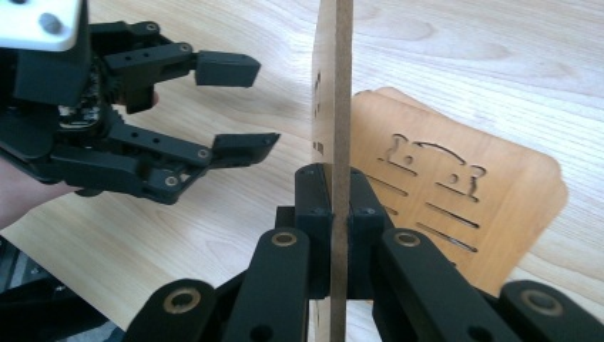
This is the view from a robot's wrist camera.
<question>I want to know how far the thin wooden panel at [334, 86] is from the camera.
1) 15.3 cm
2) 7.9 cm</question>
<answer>2</answer>
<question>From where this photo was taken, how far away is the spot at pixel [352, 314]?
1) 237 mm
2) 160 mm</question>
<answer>1</answer>
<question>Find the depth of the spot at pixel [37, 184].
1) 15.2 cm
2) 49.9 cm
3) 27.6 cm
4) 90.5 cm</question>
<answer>1</answer>
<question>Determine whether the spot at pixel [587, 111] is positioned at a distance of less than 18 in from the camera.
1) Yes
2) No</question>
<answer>1</answer>
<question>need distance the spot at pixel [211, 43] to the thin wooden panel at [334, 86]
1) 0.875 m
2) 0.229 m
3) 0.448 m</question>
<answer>2</answer>
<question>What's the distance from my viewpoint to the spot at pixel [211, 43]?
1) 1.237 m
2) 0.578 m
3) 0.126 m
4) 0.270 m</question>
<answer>4</answer>
